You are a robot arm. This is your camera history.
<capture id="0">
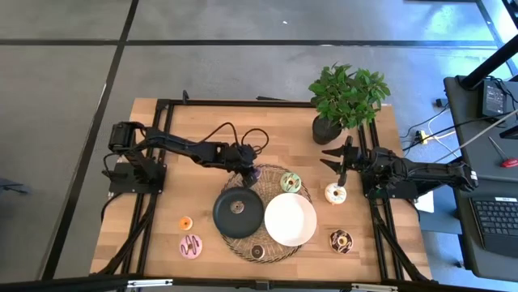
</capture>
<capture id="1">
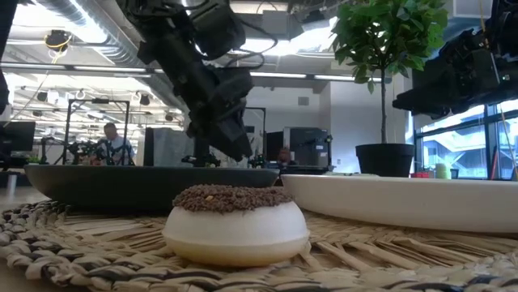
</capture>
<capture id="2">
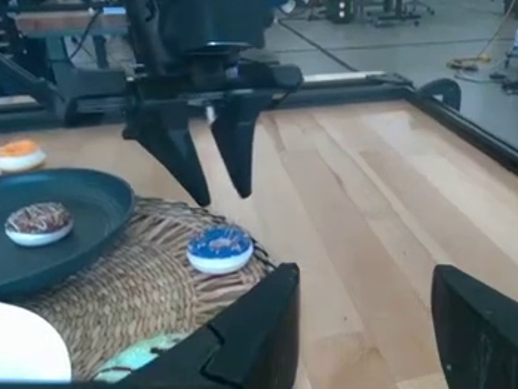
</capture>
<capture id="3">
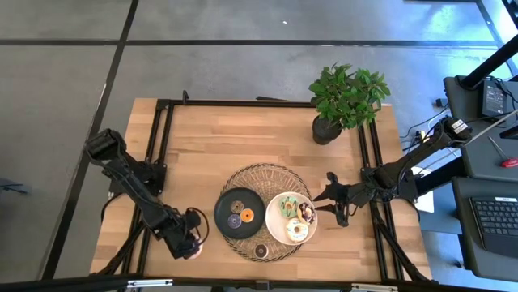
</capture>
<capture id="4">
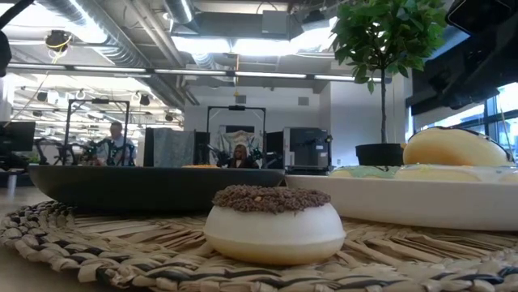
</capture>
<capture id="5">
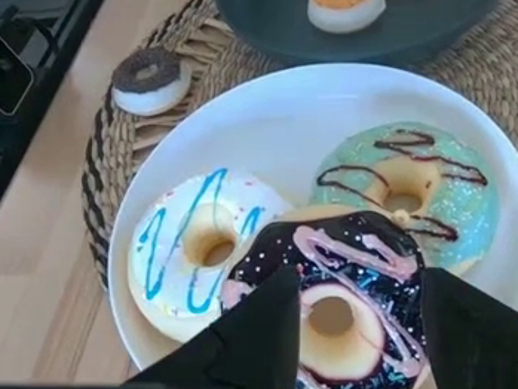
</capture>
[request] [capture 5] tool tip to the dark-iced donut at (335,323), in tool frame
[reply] Left by 0.4 centimetres; down by 3.7 centimetres; forward by 4.9 centimetres
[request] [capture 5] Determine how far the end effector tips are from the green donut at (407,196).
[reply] 11.8 centimetres
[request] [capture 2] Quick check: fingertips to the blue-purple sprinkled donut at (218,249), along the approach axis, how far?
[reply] 23.8 centimetres
